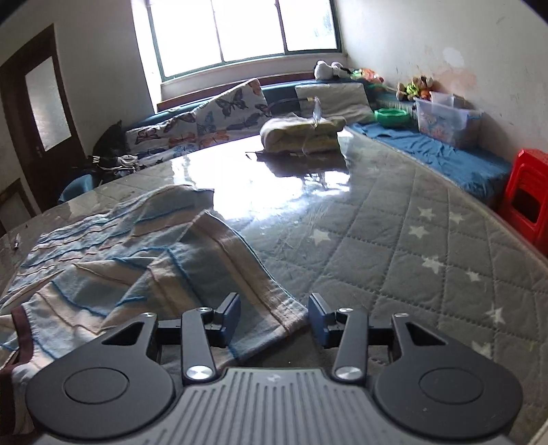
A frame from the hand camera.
- point (279, 80) further than 5 m from cam
1. Yes 2. No
- 2
- How far are point (71, 129) and point (264, 43) from each other?
1. 1.08 m 2. 2.21 m
- 2
- Between point (430, 89) and point (264, 43), what's closest to the camera?
1. point (430, 89) 2. point (264, 43)
- 1
- Give me the depth of point (249, 121).
1. 1.78 m 2. 0.96 m
- 1
- Camera-to-point (232, 275) range?
1. 0.10 m 2. 0.20 m 3. 0.02 m 4. 0.05 m
- 2
- Does point (215, 81) sit beyond the 1.6 m mark from the camera?
1. No 2. Yes
- 2
- Please give distance of point (249, 121) from point (430, 89).
1. 0.87 m 2. 1.43 m
- 2
- From the camera, how far is point (71, 129)?
1. 0.48 m 2. 1.65 m 3. 0.89 m
- 2
